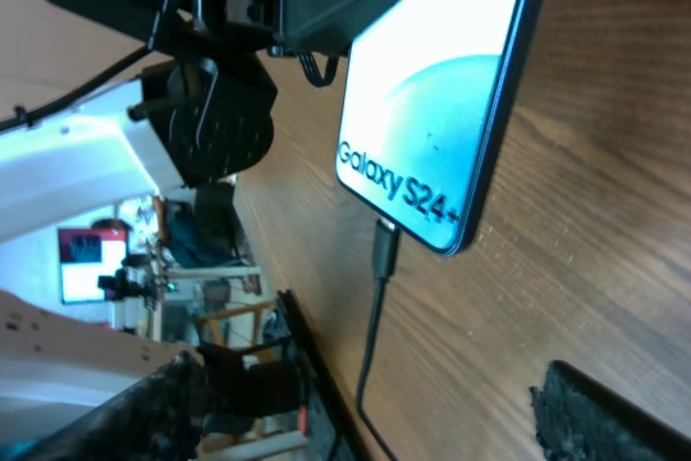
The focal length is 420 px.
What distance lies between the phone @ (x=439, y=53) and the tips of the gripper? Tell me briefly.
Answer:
Straight-line range from the fingertips to the phone @ (x=439, y=53): 0.089m.
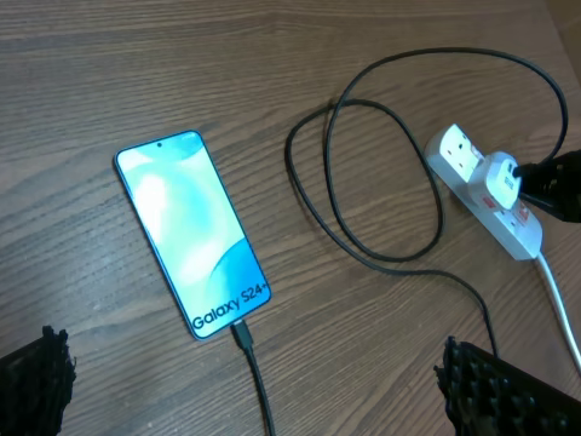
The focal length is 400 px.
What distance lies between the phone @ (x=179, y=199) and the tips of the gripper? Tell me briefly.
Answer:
Straight-line range from the fingertips to the phone @ (x=179, y=199): 0.230m.
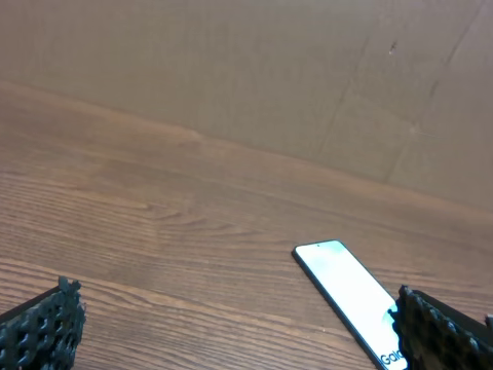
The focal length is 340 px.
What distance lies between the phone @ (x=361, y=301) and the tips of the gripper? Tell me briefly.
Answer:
Straight-line range from the fingertips to the phone @ (x=361, y=301): 0.288m.
